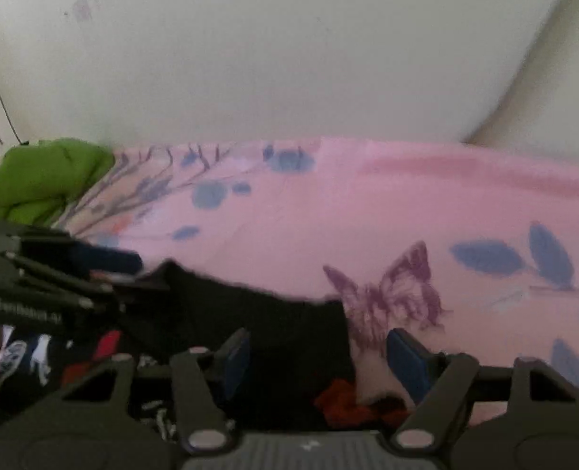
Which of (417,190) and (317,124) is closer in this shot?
(417,190)

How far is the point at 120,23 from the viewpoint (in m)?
0.302

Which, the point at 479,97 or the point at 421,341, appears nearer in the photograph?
the point at 421,341

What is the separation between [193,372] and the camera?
0.082 metres

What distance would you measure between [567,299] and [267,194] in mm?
208

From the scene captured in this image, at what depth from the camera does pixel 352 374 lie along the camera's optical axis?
0.127 m

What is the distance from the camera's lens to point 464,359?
0.273 ft

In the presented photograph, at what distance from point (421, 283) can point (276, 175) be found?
0.495ft

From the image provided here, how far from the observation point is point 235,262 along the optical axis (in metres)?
0.218

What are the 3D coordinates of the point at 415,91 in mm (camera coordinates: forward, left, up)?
(231, -91, 106)

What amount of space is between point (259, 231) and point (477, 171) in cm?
15.1

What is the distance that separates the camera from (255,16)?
244 millimetres

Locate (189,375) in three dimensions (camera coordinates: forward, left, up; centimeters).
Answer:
(8.0, 2.5, -3.4)

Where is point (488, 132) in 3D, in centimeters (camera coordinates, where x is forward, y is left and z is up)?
(21.9, -14.2, 7.6)

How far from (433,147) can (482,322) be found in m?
0.142

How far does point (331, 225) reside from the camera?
216 millimetres

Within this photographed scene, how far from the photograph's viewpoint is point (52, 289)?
145mm

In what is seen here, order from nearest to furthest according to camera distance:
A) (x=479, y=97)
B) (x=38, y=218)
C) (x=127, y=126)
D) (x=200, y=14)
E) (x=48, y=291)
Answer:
(x=48, y=291) < (x=479, y=97) < (x=200, y=14) < (x=38, y=218) < (x=127, y=126)

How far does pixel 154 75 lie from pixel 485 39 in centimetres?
32.7

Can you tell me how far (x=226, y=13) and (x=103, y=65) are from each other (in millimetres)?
218

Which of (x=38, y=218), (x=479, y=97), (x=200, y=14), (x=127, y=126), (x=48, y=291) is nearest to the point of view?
(x=48, y=291)

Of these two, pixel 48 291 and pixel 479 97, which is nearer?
pixel 48 291

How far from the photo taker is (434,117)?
23.7 centimetres
